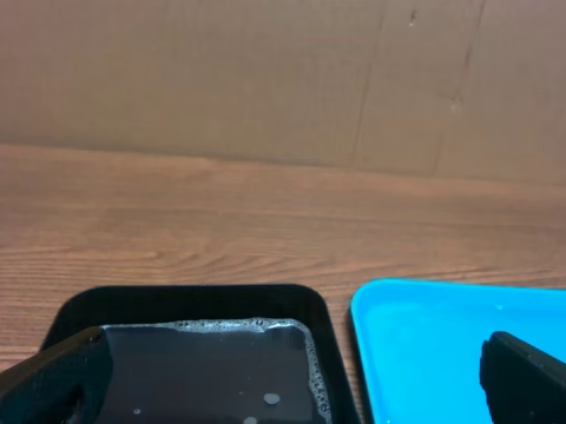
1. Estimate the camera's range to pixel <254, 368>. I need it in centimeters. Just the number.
28.0
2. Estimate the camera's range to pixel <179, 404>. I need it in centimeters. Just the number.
25.1
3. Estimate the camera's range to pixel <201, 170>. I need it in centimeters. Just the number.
57.1
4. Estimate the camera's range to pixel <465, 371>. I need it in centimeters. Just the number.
29.6
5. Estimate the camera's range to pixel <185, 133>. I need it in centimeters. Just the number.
59.5
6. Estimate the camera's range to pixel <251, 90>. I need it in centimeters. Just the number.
56.6
